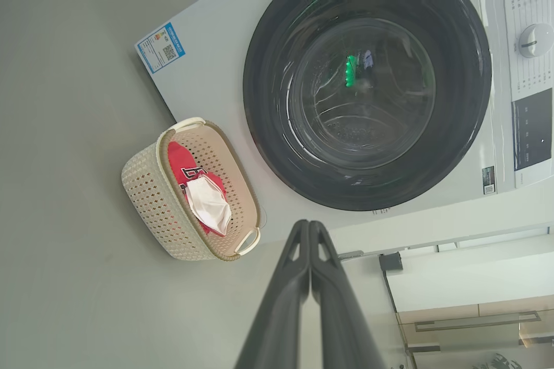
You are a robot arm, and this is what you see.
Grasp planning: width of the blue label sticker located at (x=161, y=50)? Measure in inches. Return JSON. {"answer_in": 2.5}
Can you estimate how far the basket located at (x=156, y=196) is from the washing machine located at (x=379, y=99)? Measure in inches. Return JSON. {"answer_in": 18.2}
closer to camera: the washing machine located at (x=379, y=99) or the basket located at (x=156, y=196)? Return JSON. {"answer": "basket"}
